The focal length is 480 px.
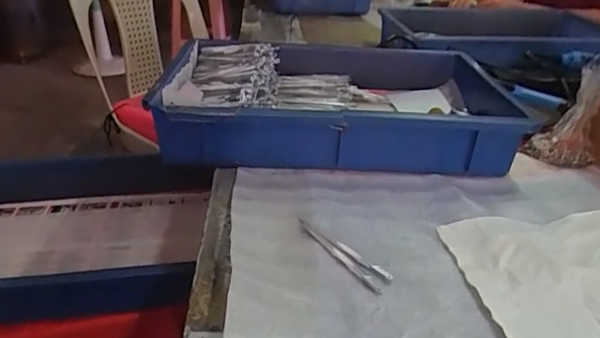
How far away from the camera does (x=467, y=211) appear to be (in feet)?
1.523

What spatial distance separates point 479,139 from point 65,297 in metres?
0.493

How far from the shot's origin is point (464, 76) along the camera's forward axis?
70.3 cm

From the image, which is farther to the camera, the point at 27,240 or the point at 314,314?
the point at 27,240

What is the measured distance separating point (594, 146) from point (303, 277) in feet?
1.424

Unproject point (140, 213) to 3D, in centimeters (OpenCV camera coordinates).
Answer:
(-25.1, 7.0, 74.9)

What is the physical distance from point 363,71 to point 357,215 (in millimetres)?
338

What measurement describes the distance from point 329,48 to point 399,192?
0.312 m

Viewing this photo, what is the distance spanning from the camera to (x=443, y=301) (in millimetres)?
369

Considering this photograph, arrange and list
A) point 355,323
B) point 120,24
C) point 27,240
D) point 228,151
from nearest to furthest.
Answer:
point 355,323
point 228,151
point 27,240
point 120,24

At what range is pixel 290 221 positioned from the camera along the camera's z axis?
0.453m

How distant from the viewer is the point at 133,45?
1.387 m

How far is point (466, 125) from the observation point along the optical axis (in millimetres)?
500

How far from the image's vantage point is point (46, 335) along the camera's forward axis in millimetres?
561

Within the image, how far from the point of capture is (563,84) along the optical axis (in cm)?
72.5

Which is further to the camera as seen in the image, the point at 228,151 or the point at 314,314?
the point at 228,151

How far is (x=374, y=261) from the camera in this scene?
407 mm

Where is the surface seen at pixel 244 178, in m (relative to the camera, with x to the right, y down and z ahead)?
(-0.062, 0.010, 0.526)

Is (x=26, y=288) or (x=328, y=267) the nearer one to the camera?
(x=328, y=267)

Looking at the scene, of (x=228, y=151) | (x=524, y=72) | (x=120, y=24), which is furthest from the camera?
(x=120, y=24)

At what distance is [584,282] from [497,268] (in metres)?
0.065

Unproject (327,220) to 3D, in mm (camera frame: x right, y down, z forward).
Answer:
(26, 50, 462)

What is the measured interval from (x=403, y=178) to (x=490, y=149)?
0.099 metres
